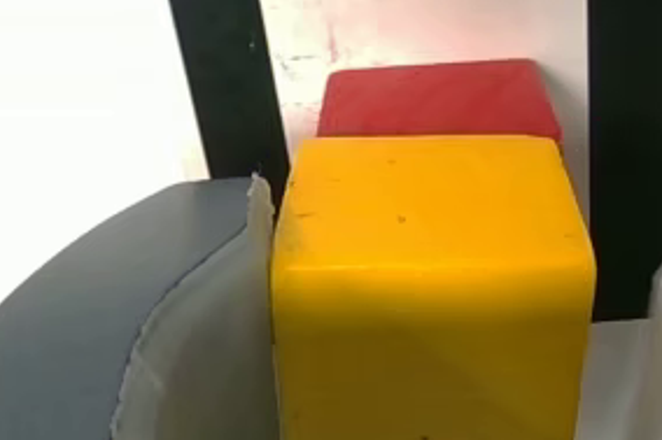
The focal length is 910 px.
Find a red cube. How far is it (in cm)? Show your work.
Pixel: (439, 96)
Edge pixels: (324, 93), (552, 104)
Span in pixels = √((552 − 324)² + (104 − 93)²) = 228 px
Physical span ≈ 4.2 cm
Depth = focal length × physical span ÷ span in pixels = 910 × 4.2 ÷ 228 = 16.8 cm
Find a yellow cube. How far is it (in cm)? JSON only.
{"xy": [430, 313], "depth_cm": 11.9}
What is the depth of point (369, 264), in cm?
12.0
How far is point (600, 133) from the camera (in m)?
0.183
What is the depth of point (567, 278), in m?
0.116
